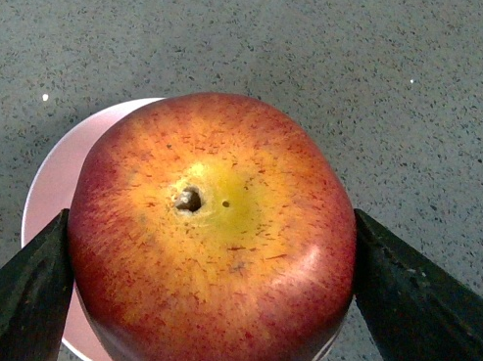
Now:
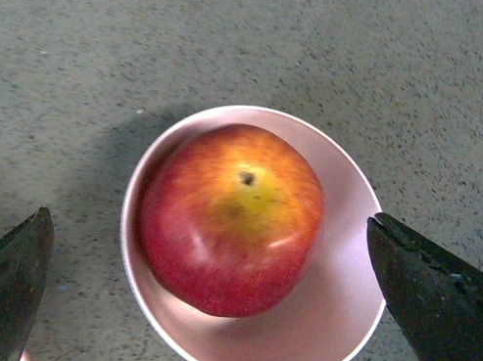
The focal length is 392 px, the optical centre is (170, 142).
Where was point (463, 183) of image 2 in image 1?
[405, 164]
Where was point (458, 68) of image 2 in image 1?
[397, 50]
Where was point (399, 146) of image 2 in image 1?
[340, 132]
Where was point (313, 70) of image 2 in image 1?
[250, 63]
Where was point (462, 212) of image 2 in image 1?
[404, 194]
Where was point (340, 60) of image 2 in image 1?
[278, 50]
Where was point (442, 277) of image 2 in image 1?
on the gripper
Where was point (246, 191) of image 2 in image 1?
moved
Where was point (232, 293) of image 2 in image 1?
moved
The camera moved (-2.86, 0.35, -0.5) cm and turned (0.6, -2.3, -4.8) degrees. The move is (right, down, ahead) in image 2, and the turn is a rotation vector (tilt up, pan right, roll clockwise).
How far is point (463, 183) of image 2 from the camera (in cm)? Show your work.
Match in image 1: (405, 164)
Lens distortion: small
With the camera's turn undone = (405, 164) rotated by (-0.6, 2.3, 4.8) degrees = (424, 190)
Shift in x = 424 - 463 = -39 px
Pixels from centre = 424 - 170 = 254 px
Depth = (focal length * move right - pixels from centre * move ahead) / shift = (392 * (-2.86) - 254 * (-0.5)) / (-39) = (-1121.12 - (-127)) / (-39) = -994.12 / (-39) = 25.5 cm
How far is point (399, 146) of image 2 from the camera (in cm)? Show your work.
Match in image 1: (340, 132)
Lens distortion: small
With the camera's turn undone = (340, 132) rotated by (-0.6, 2.3, 4.8) degrees = (359, 151)
Shift in x = 359 - 399 = -40 px
Pixels from centre = 359 - 170 = 189 px
Depth = (focal length * move right - pixels from centre * move ahead) / shift = (392 * (-2.86) - 189 * (-0.5)) / (-40) = (-1121.12 - (-94.5)) / (-40) = -1026.62 / (-40) = 25.7 cm
